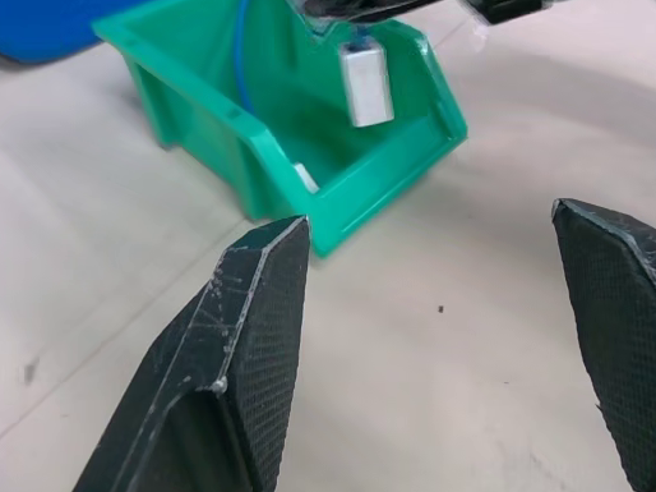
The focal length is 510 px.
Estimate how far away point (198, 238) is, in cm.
27.2
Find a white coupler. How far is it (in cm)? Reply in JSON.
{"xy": [364, 84], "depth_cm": 22.8}
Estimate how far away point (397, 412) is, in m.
0.208
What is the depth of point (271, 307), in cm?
7.5
